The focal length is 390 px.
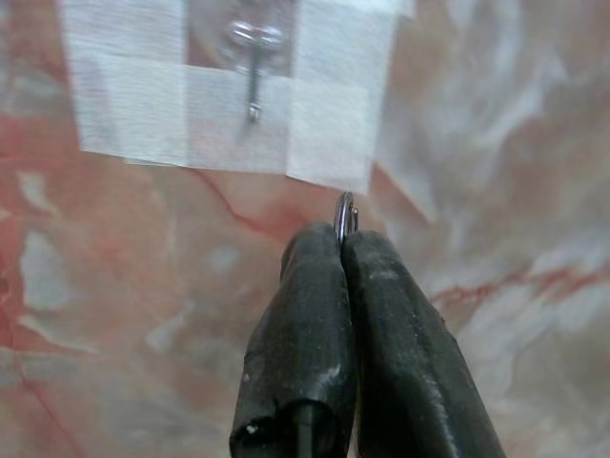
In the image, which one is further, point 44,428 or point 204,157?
point 44,428

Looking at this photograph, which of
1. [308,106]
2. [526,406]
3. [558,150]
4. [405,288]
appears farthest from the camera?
[526,406]

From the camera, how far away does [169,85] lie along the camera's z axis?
12.7 cm

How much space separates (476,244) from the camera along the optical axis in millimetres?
188

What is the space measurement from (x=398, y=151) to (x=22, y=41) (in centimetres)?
13.2

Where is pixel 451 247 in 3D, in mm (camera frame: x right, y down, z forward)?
(72, 14, 185)

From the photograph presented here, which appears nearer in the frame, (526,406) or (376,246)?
(376,246)

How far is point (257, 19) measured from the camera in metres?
0.124

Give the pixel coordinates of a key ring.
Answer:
(346, 216)

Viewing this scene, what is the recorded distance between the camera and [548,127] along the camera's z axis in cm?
16.4

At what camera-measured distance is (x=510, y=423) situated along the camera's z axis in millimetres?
272

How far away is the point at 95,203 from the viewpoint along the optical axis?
14.0 cm

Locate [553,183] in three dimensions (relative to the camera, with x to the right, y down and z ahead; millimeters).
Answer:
(118, -17, 180)

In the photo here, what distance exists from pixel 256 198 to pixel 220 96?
41mm

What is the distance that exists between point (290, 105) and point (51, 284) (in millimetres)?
117

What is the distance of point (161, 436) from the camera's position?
203 mm

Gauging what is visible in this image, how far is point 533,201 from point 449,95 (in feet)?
0.244

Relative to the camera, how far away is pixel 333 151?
151mm
